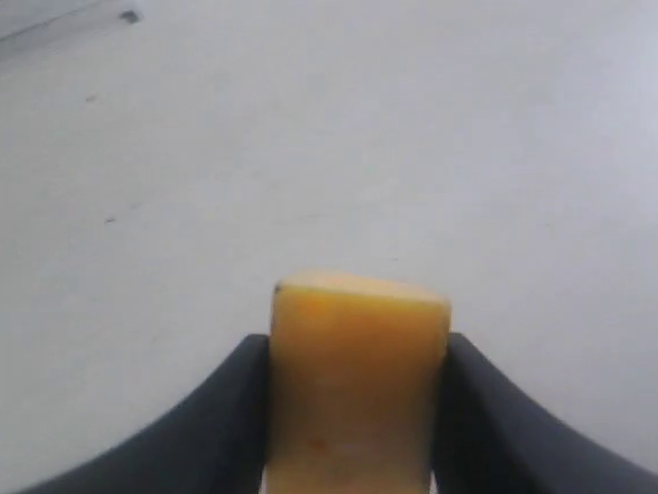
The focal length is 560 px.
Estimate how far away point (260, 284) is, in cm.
22.6
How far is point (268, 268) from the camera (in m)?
0.229
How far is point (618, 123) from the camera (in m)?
0.278
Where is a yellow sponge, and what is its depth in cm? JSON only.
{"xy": [357, 344], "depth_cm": 10.0}
